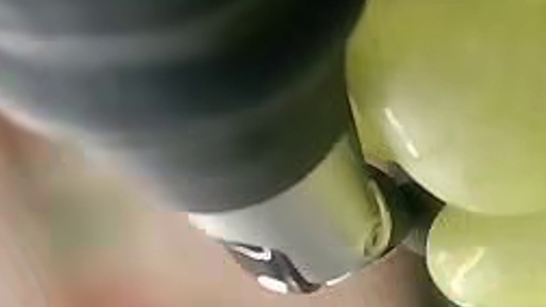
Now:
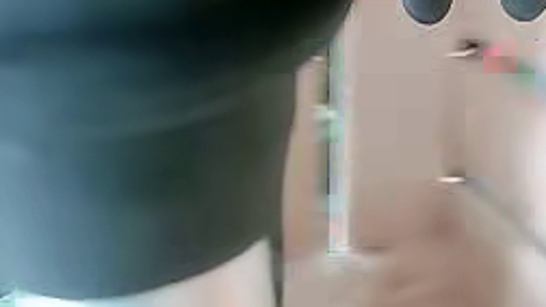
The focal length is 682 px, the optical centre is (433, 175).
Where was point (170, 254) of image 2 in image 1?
on the gripper
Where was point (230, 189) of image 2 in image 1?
on the gripper
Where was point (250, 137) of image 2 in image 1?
on the gripper
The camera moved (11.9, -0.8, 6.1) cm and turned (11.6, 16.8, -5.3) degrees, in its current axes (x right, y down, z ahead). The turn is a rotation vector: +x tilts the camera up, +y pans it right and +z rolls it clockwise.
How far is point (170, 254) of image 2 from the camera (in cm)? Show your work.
Same point in image 1: it moves with the camera, so can't triangulate
Estimated depth ~ 6.4 cm
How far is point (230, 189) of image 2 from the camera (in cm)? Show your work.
Same point in image 1: it moves with the camera, so can't triangulate
Estimated depth ~ 6.4 cm
